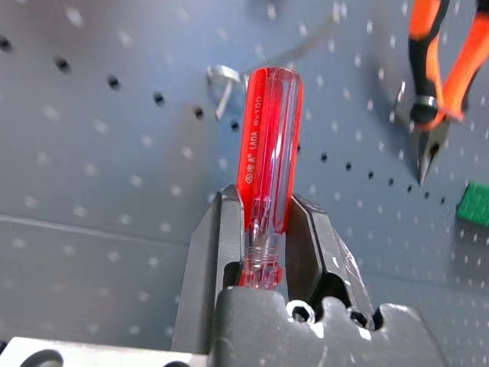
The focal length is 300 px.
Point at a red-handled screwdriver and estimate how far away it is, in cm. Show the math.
Location: (269, 160)
Endpoints: (238, 174), (294, 180)
Size in the image = √((294 − 238)² + (180 − 174)²) = 56 px
Physical size ≈ 3.3 cm
Depth = focal length × physical size ÷ size in the image = 300 × 3.3 ÷ 56 = 17.7 cm
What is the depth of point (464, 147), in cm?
26.4
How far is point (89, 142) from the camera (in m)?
0.164
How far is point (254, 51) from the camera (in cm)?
18.8
